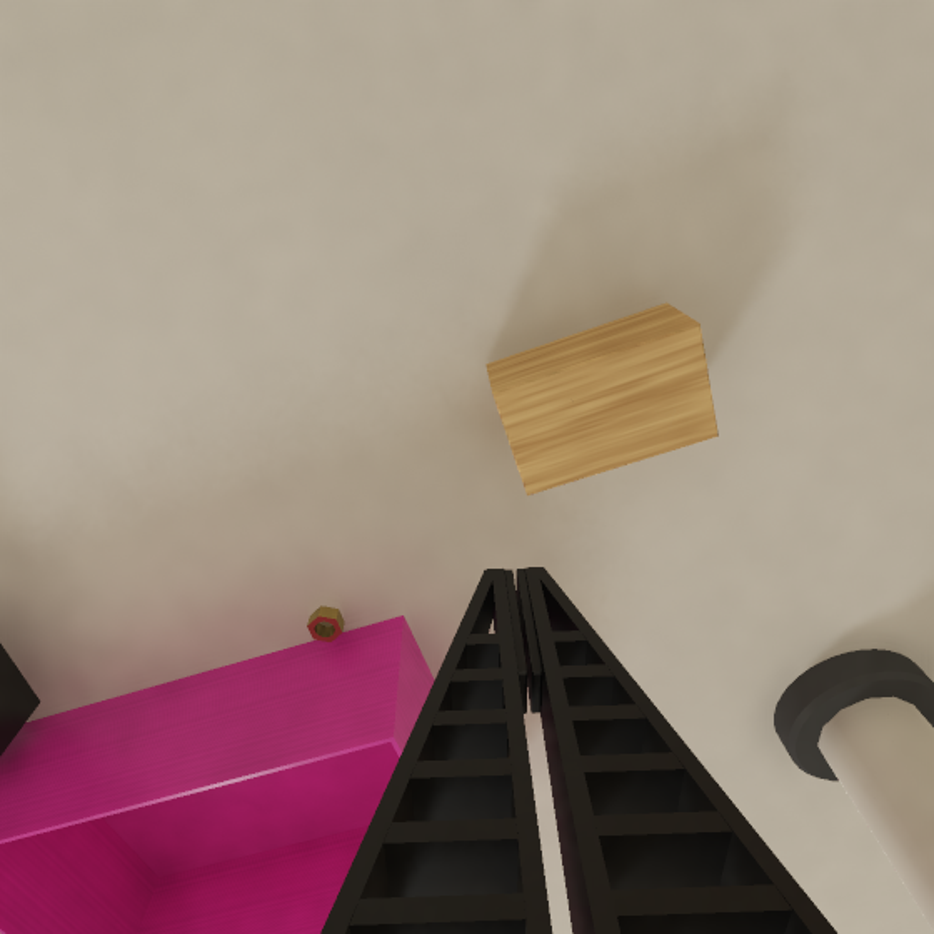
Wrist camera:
### my fingertips and the block near (604,397), less than 200mm apart?
yes

### In the left-right direction, how far is the nut from the fingers?
Measured sideways from the fingers, the position of the nut is 83mm left.

### Measure the sideways offset of the bin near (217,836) from the jaws.
Taken left-right from the claw, the bin is located 170mm left.

### distance from camera to the bin?
The bin has a depth from the camera of 398mm.

### For the fingers to point straight at the point at (432,214), how much horizontal and vertical travel is needed?
In its own frame, the gripper should go toward the point at (432,214) by 22mm left and 69mm up.

